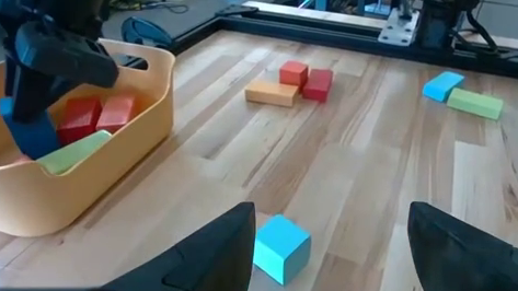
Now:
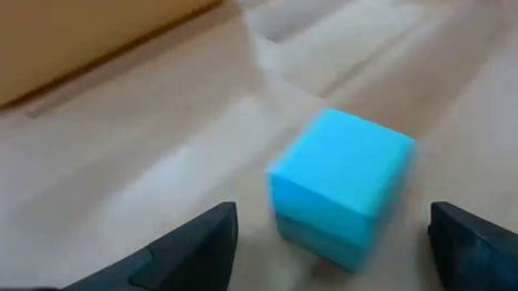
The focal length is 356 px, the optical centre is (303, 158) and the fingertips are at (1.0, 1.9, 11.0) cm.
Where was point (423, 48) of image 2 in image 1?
[287, 149]
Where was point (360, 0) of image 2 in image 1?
[249, 123]
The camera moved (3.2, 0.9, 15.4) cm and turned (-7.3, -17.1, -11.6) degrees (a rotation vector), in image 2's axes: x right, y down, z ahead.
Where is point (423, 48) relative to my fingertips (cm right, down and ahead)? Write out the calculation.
Match in image 1: (287, 149)
Lens distortion: small
Without the rotation = (287, 149) rotated by (7.3, 17.1, 11.6) degrees = (402, 110)
Parallax in y = 110 - 48 = 62 px
Pixels from centre = 110 - 158 = -48 px
Depth = (focal length × move down - pixels from centre × move ahead) / parallax = (356 × 0.9 - (-48) × 15.4) / 62 = (320.4 - (-739.2)) / 62 = 1059.6 / 62 = 17.1 cm
Right of the camera = (x - centre x) × depth / focal length = (423 - 303) × 17.1 / 356 = 5.8 cm
Down from the camera = (y - centre y) × depth / focal length = (48 - 158) × 17.1 / 356 = -5.3 cm
Offset = (right, down, depth) - fingertips = (5.8, -5.3, 17.1) - (1.0, 1.9, 11.0) = (4.8, -7.2, 6.1) cm
If I closed now, would that point be between the fingertips? no
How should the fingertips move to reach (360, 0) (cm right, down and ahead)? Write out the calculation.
Match in image 1: (249, 123)
Lens distortion: small
Without the rotation = (249, 123) rotated by (7.3, 17.1, 11.6) degrees = (369, 77)
Parallax in y = 77 - 0 = 77 px
Pixels from centre = 77 - 158 = -81 px
Depth = (focal length × move down - pixels from centre × move ahead) / parallax = (356 × 0.9 - (-81) × 15.4) / 77 = (320.4 - (-1247.4)) / 77 = 1567.8 / 77 = 20.4 cm
Right of the camera = (x - centre x) × depth / focal length = (360 - 303) × 20.4 / 356 = 3.3 cm
Down from the camera = (y - centre y) × depth / focal length = (0 - 158) × 20.4 / 356 = -9.1 cm
Offset = (right, down, depth) - fingertips = (3.3, -9.1, 20.4) - (1.0, 1.9, 11.0) = (2.3, -11.0, 9.4) cm
If I closed now, would that point be between the fingertips? no
